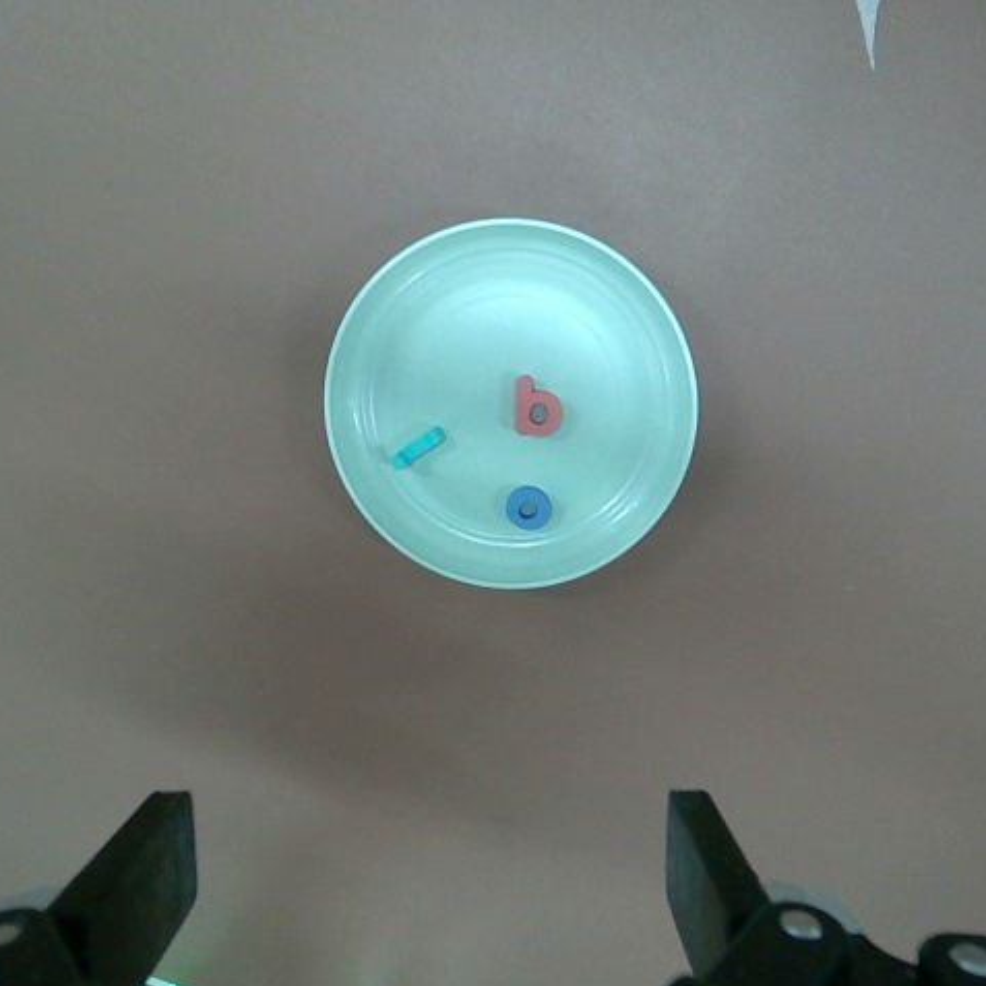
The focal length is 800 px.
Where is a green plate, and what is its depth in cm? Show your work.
Pixel: (488, 304)
Edges: (325, 404), (697, 404)
Apparent size = 697 − 325 = 372 px
Physical size ≈ 19.6 cm
Depth = focal length × physical size ÷ apparent size = 800 × 19.6 ÷ 372 = 42.2 cm
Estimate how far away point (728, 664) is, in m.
0.480
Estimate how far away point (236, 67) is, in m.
0.408
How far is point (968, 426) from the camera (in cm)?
42.3
